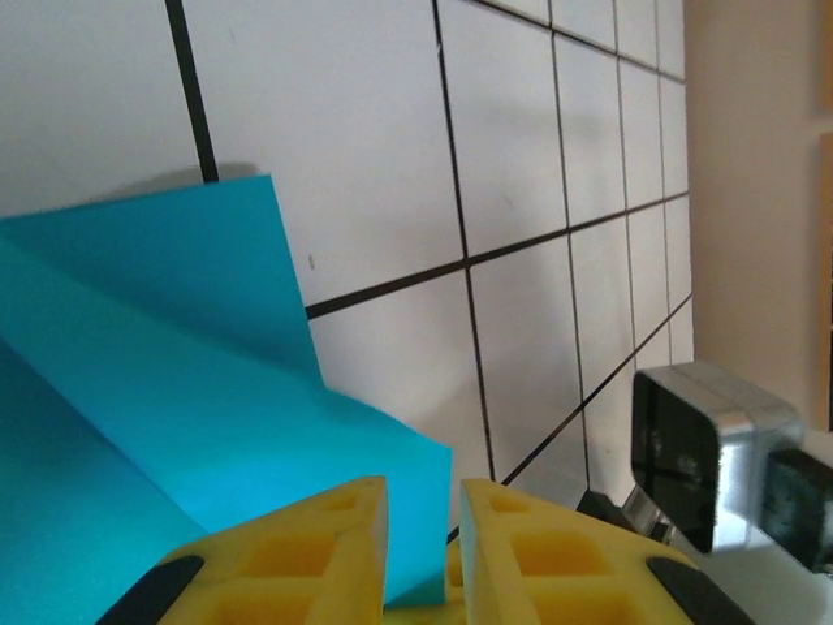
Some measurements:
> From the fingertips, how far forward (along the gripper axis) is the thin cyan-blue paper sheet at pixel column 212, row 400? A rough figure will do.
0.03 meters
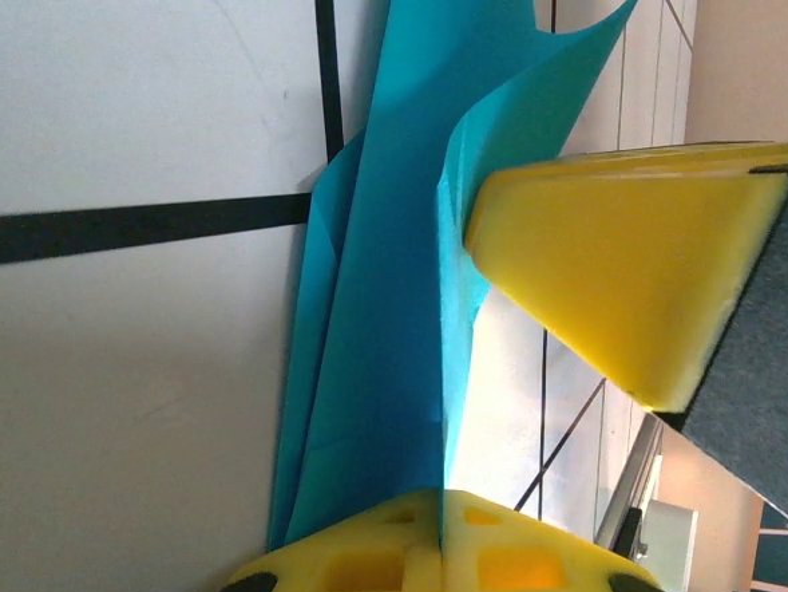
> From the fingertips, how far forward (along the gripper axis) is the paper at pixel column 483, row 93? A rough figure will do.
0.03 meters
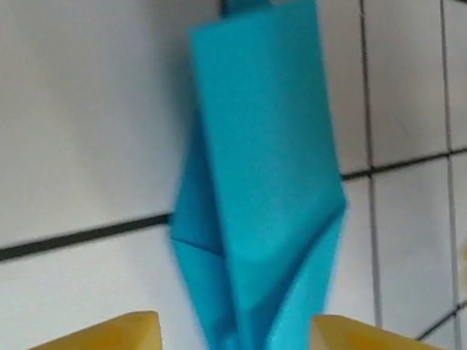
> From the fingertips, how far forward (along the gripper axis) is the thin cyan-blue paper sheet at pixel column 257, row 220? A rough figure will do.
0.09 meters
